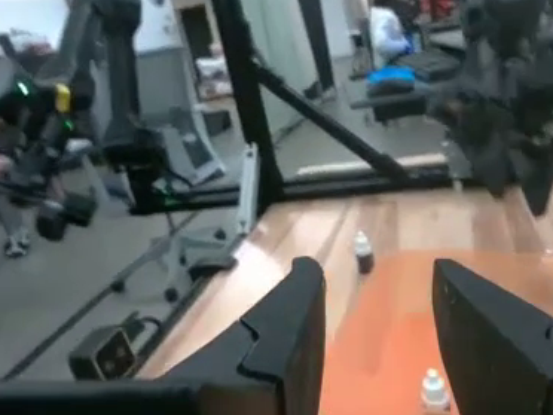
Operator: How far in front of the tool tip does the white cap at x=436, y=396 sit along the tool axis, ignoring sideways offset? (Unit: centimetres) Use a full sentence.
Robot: The approach-axis offset between the TCP and the white cap at x=436, y=396 is 15.5 cm.
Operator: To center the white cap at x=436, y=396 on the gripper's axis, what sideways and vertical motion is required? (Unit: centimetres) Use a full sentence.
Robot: In the plane normal to the approach direction, the tool must move to align with the white cap at x=436, y=396 by 5.8 cm right and 18.2 cm down.
